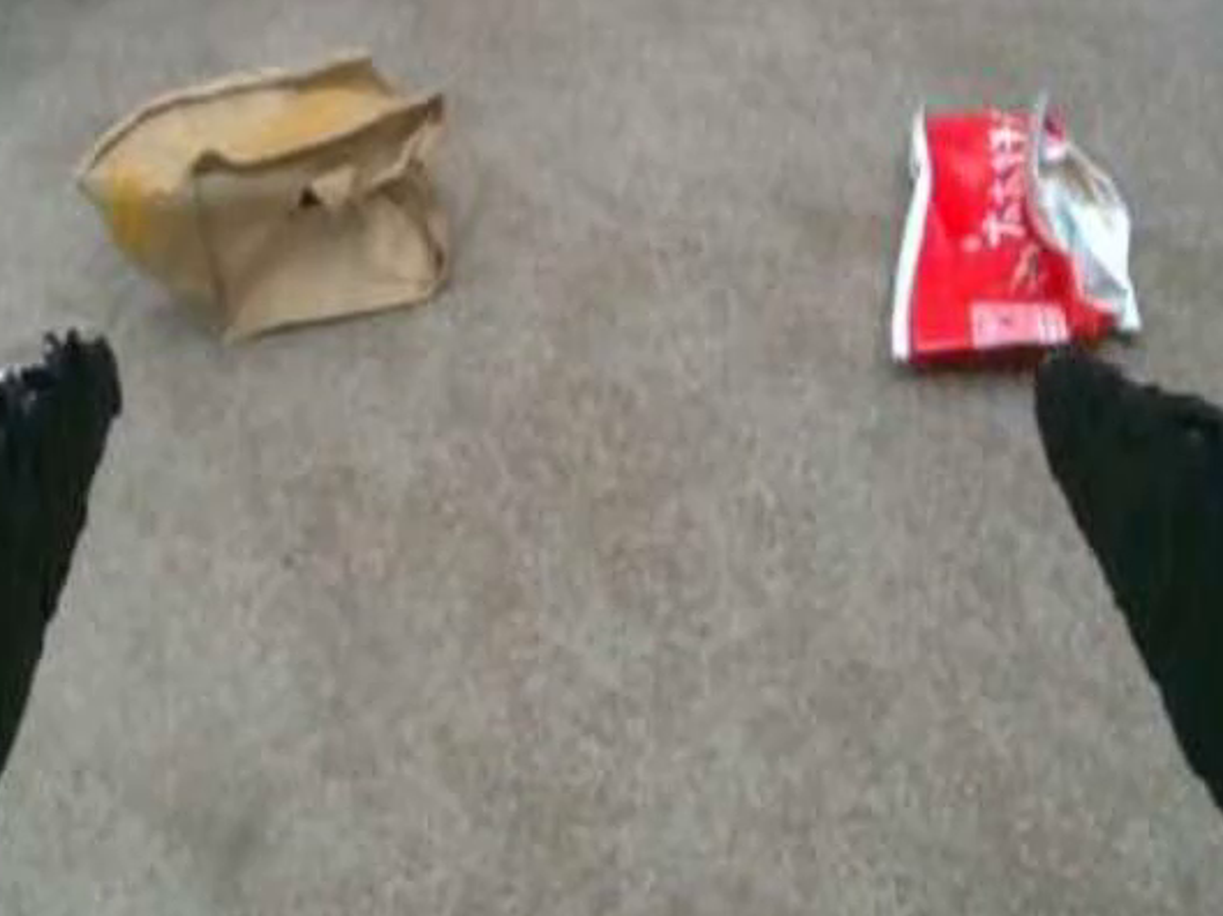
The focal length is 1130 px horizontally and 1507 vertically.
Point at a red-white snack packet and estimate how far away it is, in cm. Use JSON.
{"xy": [1004, 234], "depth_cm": 54.1}
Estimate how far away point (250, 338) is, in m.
0.58
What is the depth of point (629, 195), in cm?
62.7
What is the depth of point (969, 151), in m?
0.58
